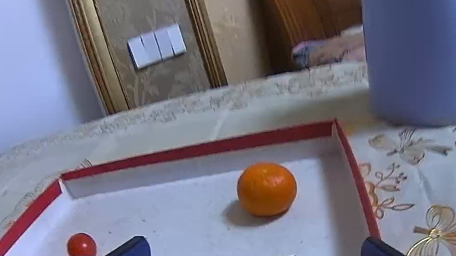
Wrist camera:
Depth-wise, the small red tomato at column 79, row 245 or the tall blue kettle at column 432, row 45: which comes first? Looks like the small red tomato.
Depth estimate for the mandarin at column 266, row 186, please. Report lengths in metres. The depth is 0.238 m.
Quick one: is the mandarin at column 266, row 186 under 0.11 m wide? yes
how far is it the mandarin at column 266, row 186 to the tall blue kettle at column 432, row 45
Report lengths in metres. The distance is about 0.216 m.
